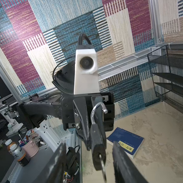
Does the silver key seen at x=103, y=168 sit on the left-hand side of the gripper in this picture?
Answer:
no
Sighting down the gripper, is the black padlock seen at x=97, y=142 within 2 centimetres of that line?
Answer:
yes
